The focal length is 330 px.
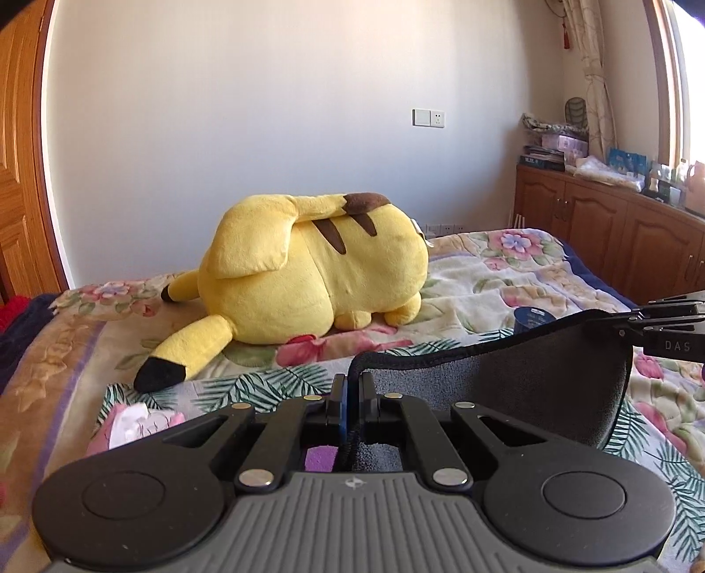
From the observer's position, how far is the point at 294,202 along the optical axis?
0.467 meters

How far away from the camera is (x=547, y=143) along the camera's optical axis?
134.9 cm

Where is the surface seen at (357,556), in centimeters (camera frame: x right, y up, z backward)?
(0.0, -3.9, -4.0)

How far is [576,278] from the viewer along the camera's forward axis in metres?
0.717

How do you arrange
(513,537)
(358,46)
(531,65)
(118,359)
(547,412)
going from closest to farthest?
(513,537) < (547,412) < (118,359) < (358,46) < (531,65)

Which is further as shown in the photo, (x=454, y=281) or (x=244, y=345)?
(x=454, y=281)

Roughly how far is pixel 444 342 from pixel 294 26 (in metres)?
1.424

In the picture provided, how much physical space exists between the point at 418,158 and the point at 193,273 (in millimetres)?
1233

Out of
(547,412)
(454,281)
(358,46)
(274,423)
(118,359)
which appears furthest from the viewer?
(358,46)

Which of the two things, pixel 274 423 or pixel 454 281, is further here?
pixel 454 281

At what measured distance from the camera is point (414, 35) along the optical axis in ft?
3.711

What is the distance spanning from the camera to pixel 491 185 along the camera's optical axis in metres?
1.577

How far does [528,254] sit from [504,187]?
39.33 inches

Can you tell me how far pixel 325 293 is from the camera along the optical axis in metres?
0.489

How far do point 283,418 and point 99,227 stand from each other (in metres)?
1.659

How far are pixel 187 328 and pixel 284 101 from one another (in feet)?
3.884

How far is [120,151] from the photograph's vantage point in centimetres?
105.4

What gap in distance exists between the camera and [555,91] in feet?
4.495

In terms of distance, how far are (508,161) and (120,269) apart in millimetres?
2080

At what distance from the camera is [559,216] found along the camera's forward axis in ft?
4.383

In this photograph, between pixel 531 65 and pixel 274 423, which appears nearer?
pixel 274 423

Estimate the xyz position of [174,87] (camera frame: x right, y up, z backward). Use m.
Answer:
(-0.770, 0.926, -1.004)

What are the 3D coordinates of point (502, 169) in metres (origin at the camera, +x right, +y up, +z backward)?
(0.791, 0.736, -1.542)
